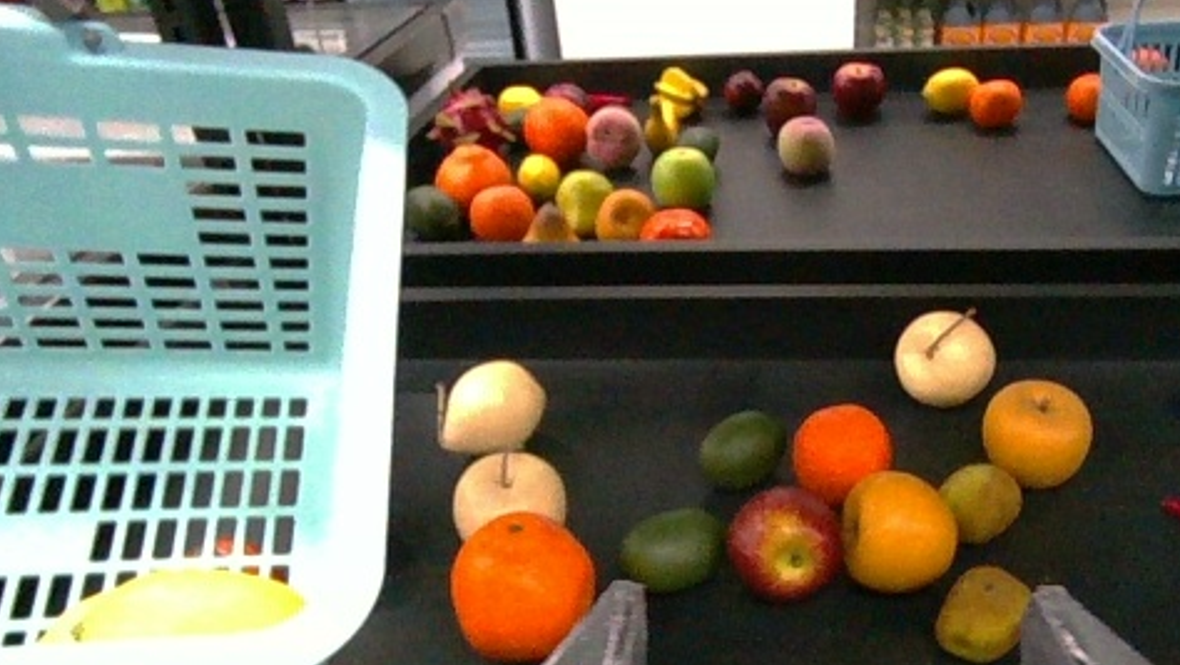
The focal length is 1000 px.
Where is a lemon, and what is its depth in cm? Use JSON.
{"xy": [949, 88], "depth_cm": 190.5}
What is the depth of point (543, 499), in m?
0.738
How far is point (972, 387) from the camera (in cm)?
93.0
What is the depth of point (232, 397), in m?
0.551
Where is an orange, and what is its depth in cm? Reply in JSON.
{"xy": [524, 579], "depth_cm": 64.5}
